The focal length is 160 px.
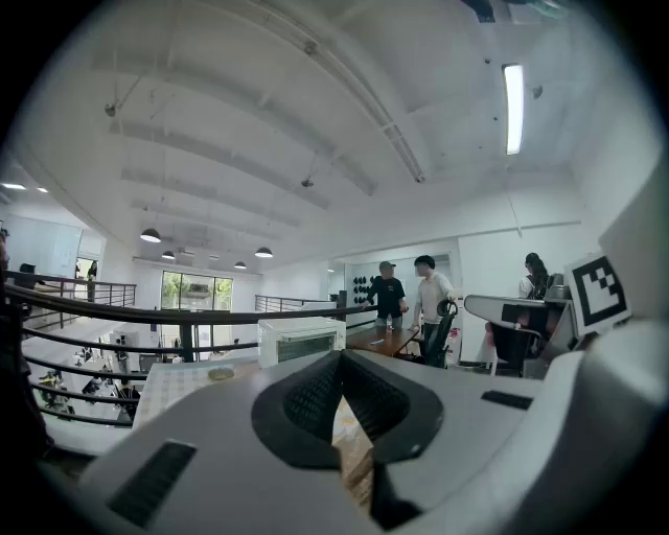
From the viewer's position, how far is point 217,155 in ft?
7.116

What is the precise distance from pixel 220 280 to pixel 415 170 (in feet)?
24.574

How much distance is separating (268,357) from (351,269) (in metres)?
5.319

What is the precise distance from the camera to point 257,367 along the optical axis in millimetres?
755

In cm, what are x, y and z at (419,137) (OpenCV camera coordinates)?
(123.0, -197.0, 176.8)

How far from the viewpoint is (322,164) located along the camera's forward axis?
8.908ft

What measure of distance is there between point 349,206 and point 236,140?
2.836 metres

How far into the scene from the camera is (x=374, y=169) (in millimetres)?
2733

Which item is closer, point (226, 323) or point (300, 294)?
point (226, 323)

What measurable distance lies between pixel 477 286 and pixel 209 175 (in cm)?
573.5

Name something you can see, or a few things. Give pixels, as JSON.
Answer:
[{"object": "oven", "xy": [301, 341]}]

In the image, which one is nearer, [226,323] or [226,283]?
[226,323]

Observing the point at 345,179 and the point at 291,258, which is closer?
the point at 345,179

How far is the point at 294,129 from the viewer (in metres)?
1.882

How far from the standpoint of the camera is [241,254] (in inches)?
240.44

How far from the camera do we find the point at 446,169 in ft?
7.468

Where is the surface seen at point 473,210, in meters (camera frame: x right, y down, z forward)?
(2.243, -0.980, 2.030)

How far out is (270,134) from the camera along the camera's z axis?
197.3 cm
